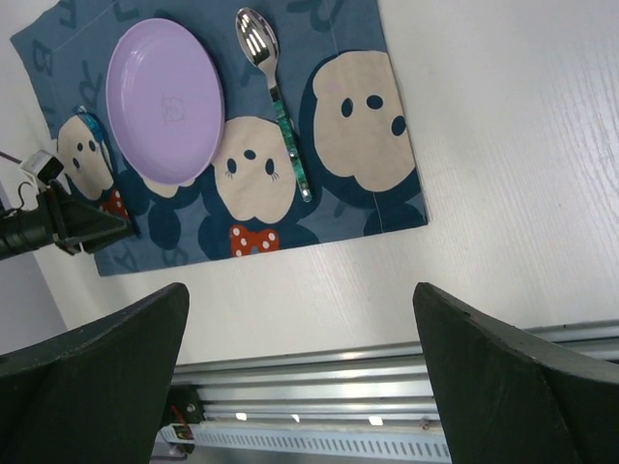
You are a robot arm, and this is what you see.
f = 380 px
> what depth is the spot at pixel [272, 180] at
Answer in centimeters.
Approx. 45.3 cm
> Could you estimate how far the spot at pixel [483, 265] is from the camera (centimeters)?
Approx. 36.9 cm
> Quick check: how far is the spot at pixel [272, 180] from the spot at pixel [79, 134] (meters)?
Approx. 0.368 m
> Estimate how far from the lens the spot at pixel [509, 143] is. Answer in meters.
Approx. 0.331 m
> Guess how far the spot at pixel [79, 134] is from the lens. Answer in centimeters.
Approx. 60.0 cm
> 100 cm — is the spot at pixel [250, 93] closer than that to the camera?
Yep
